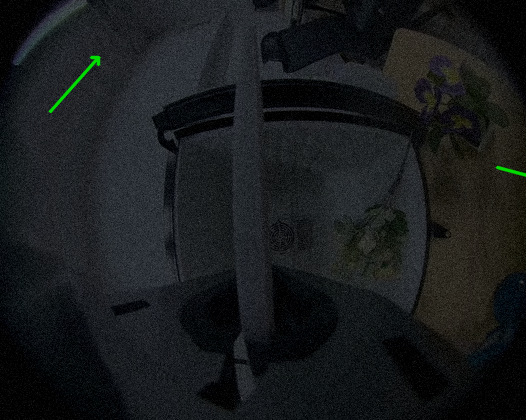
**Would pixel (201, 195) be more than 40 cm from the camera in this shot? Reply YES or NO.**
NO

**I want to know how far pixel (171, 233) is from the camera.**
14.7 cm

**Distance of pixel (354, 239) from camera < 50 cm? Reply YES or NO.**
YES

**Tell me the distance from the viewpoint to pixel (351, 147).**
18.9 cm

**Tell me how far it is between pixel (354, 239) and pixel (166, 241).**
33.4 cm

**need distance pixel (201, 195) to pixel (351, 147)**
28.2 cm

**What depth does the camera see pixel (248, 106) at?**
7.3 cm

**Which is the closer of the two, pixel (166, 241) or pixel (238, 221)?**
pixel (238, 221)

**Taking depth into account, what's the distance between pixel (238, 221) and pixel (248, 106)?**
7.9 cm

